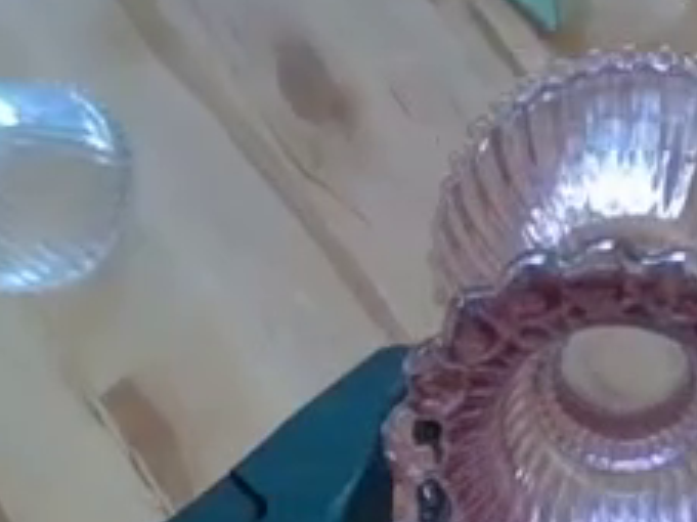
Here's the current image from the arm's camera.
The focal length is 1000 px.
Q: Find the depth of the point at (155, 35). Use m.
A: It's roughly 0.342 metres from the lens.
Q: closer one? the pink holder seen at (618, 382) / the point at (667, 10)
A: The nearer one is the pink holder seen at (618, 382).
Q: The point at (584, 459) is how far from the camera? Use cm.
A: Around 8.6 centimetres.
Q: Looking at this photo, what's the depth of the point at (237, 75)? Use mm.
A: It's roughly 332 millimetres from the lens.
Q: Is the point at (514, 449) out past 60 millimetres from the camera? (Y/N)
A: Y.
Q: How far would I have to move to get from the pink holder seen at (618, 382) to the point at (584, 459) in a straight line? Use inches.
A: Best guess: 0.3 inches.
